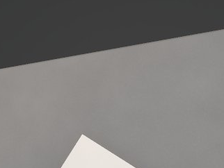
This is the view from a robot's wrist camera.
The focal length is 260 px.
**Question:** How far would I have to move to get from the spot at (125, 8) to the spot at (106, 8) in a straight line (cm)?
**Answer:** 8.8

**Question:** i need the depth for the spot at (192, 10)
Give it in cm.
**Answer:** 117.8

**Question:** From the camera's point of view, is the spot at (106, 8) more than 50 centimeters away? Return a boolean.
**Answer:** True

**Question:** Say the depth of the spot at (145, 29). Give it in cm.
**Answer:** 118.7

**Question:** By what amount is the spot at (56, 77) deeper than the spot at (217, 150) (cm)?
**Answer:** 3.3

